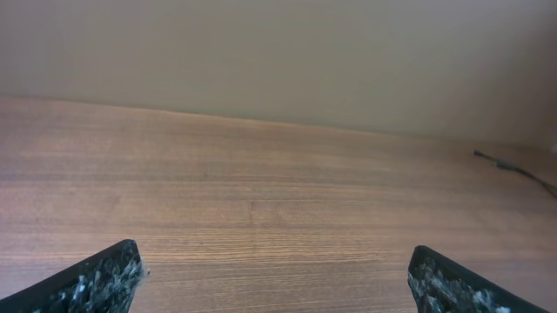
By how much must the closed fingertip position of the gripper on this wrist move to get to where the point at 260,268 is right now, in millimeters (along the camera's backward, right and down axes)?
(-201, -19, 83)

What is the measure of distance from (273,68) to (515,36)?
0.566 meters

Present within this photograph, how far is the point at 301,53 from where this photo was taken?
58.4 cm

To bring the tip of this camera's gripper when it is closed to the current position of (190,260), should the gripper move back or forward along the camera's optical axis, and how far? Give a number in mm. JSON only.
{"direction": "forward", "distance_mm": 193}

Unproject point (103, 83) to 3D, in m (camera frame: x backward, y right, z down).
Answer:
(-0.547, -0.345, -0.146)

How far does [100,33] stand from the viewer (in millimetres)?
502

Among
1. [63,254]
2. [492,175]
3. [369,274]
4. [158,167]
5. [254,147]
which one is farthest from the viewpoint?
[492,175]

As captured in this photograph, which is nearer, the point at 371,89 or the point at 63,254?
the point at 63,254

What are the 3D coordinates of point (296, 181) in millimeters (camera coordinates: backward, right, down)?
(-450, 27, 38)

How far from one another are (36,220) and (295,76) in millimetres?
491

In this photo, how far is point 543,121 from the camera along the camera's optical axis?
79.5 cm

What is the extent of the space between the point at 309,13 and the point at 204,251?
0.473 m

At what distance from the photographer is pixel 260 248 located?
1.047 feet

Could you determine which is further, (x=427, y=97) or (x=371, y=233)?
(x=427, y=97)

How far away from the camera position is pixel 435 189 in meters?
0.510

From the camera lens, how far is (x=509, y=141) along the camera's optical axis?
0.814 m

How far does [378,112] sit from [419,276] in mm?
649

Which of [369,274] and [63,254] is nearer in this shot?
[63,254]

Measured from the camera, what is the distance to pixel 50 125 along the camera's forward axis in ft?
1.494

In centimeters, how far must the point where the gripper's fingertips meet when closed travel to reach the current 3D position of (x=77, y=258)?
26.3

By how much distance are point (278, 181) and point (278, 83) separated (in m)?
0.259

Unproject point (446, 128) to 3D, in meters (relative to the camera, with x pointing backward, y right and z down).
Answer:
(-0.750, 0.448, -0.078)

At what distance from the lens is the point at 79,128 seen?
0.465 metres

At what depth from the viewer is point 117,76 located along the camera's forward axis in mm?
545

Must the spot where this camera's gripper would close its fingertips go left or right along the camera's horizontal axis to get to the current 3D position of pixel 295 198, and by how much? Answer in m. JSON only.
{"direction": "right", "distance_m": 0.024}

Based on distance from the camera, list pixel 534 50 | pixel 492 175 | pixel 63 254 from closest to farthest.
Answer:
pixel 63 254
pixel 492 175
pixel 534 50

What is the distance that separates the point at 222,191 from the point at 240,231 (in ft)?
0.257
